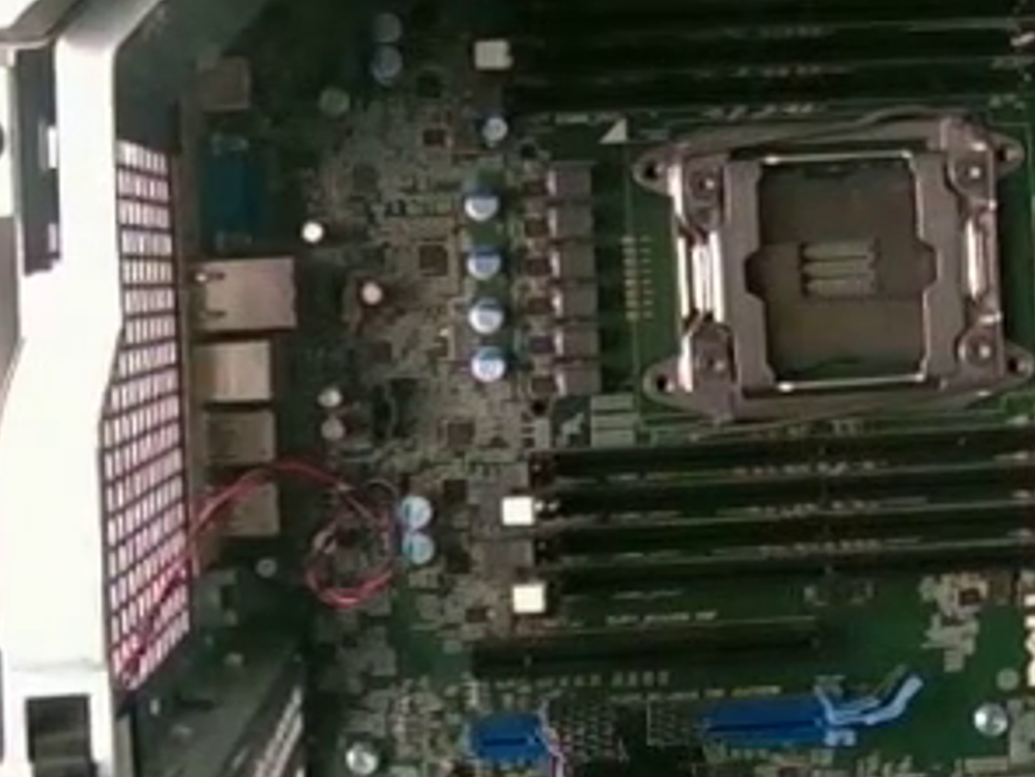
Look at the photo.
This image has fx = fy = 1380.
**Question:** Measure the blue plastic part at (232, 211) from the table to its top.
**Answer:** ~1.2 in

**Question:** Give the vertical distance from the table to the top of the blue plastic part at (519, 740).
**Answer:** ~0.8 in

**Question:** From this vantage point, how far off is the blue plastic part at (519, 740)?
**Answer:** ~13.8 in

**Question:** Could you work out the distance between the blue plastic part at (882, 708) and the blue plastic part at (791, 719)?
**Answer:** ~0.9 in

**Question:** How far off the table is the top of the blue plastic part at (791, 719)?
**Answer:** ~0.9 in

